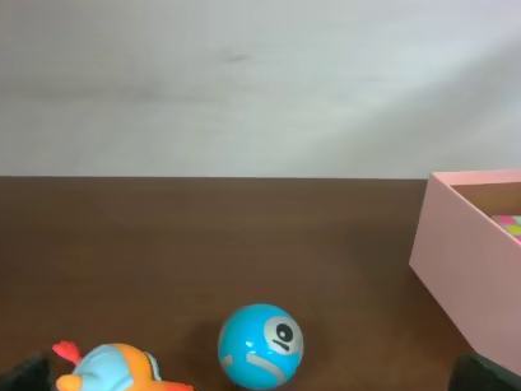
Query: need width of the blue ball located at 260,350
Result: My estimate is 5.5 centimetres.
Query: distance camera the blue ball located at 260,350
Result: The blue ball located at 260,350 sits about 25.9 centimetres away.
